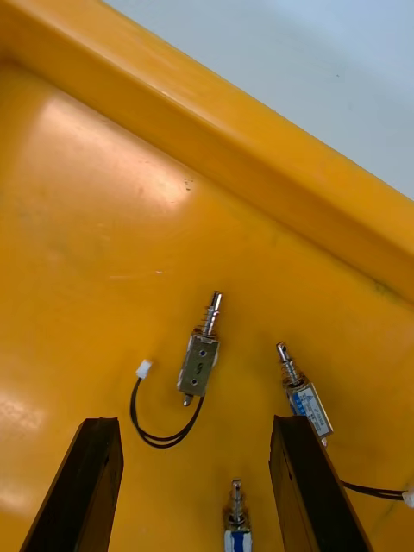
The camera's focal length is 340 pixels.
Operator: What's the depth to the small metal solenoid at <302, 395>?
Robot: 0.170 m.
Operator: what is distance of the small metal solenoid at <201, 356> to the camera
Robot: 0.168 m.
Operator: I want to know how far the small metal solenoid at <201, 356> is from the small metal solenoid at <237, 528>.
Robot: 0.097 m.
